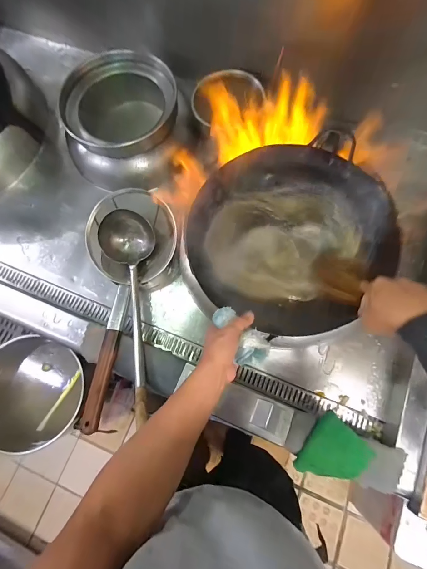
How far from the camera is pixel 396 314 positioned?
15.19 inches

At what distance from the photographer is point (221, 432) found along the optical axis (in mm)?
631

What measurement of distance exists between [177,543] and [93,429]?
33.3 centimetres

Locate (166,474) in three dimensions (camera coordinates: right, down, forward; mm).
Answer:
(-61, 246, 361)

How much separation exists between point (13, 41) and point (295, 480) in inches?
77.80

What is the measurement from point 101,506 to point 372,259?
2.097 feet

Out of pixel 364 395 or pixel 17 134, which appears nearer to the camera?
pixel 364 395

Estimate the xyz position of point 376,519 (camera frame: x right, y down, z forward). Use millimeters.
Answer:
(557, 802, 952)

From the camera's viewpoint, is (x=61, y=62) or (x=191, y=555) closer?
(x=191, y=555)

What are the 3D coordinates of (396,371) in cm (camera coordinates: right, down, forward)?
(43.3, 20.5, 65.9)

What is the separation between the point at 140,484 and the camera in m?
0.34

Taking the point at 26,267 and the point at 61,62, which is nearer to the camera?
the point at 26,267

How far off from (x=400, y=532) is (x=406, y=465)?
0.53 metres

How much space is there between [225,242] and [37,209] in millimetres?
651

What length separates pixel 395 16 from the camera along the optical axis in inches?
27.02

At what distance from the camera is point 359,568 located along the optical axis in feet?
3.64

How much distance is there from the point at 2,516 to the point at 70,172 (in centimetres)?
149.2

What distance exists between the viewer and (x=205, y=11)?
78.2 cm

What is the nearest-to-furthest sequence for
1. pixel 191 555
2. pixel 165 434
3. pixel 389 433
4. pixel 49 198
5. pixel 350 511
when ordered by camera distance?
pixel 191 555, pixel 165 434, pixel 389 433, pixel 49 198, pixel 350 511

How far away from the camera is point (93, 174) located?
820 millimetres

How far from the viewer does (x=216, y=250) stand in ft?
2.10

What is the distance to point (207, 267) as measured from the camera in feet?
2.01

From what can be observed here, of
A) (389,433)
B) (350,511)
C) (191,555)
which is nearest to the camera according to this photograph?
(191,555)
